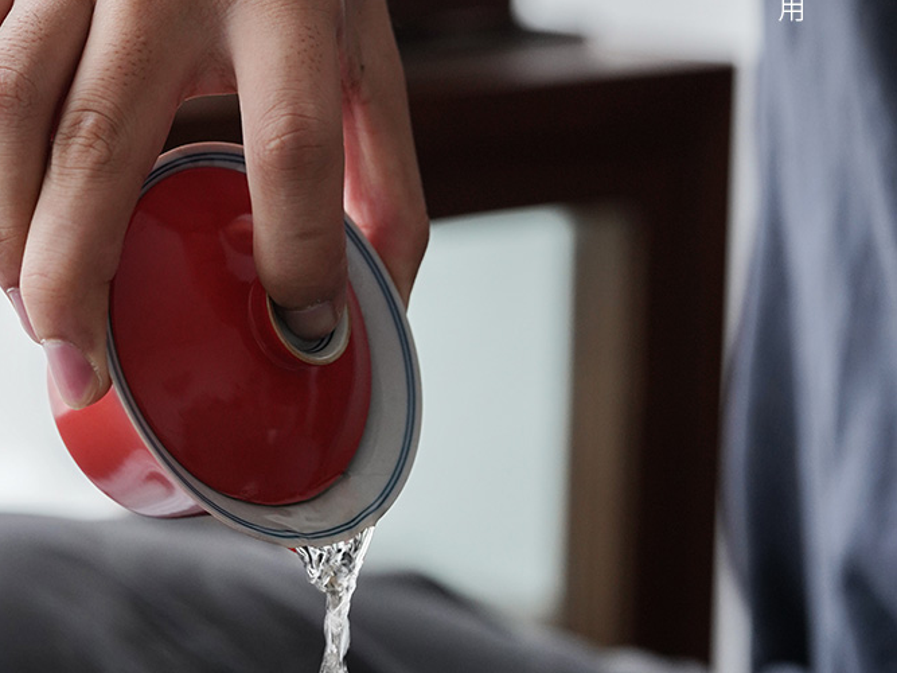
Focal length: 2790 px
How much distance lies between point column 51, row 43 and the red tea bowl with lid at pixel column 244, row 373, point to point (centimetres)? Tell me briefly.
Somewhere around 8.9 cm.
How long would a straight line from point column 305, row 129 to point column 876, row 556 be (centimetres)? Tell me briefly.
Close to 38.1 cm.
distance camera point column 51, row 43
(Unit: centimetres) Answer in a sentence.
Point column 51, row 43 sits about 64.9 cm away.
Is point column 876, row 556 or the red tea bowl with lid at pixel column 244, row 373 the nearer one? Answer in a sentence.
The red tea bowl with lid at pixel column 244, row 373 is the nearer one.
